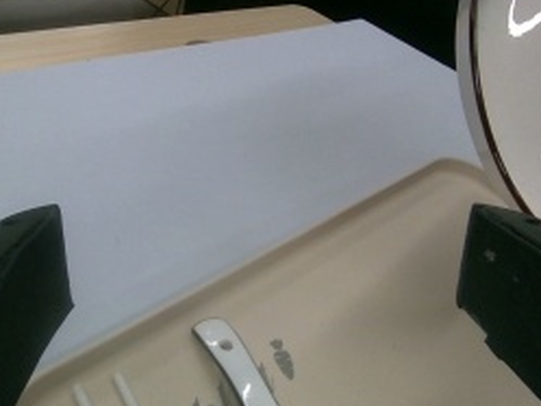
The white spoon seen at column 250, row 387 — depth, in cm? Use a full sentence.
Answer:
The distance between the lens and the white spoon seen at column 250, row 387 is 19 centimetres.
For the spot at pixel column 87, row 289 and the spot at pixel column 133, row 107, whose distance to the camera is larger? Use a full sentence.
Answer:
Of the spot at pixel column 87, row 289 and the spot at pixel column 133, row 107, the more distant from the viewpoint is the spot at pixel column 133, row 107.
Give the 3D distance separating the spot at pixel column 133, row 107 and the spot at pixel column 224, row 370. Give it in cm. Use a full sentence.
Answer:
distance from the spot at pixel column 133, row 107 to the spot at pixel column 224, row 370 is roughly 22 centimetres
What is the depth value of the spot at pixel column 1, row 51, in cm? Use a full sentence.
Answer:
The spot at pixel column 1, row 51 has a depth from the camera of 40 centimetres.
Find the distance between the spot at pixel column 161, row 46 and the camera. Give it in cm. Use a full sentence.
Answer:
The spot at pixel column 161, row 46 appears at a camera distance of 48 centimetres.
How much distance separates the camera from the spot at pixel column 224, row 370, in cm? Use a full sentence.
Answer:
Measured from the camera, the spot at pixel column 224, row 370 is 20 centimetres away.
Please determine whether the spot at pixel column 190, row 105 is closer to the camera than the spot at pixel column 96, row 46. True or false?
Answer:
true
